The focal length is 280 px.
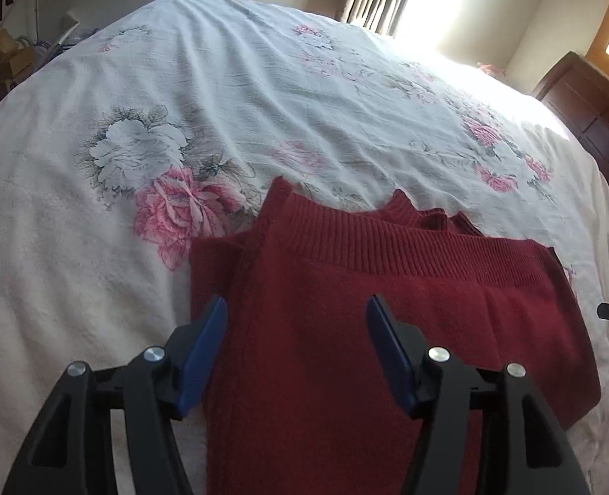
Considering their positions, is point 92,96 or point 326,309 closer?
point 326,309

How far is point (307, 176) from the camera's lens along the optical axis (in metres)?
0.33

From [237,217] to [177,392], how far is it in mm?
209

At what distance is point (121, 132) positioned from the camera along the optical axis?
28.4 cm

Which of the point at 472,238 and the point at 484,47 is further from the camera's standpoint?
the point at 484,47

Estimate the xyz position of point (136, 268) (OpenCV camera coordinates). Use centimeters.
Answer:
(-13.0, 1.8, 19.1)

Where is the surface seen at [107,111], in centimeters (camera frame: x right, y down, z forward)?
(-28.9, -19.5, 30.3)

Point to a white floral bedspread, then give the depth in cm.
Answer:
[66,251], 17.7 cm

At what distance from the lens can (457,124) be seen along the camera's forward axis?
582 millimetres

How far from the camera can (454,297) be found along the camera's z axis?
237 mm

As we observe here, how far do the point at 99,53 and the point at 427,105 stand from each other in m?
0.81

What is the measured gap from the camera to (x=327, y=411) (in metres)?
0.16

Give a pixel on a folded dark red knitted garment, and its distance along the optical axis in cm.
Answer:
(333, 335), 19.5 cm

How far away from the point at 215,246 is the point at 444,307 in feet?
0.66

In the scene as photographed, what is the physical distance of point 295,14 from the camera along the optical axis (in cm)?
81.7

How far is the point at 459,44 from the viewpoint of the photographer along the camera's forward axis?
1.27 metres

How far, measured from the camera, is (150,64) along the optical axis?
41.5 centimetres

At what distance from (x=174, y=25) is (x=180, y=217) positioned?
70.6cm

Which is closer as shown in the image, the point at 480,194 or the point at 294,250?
the point at 294,250
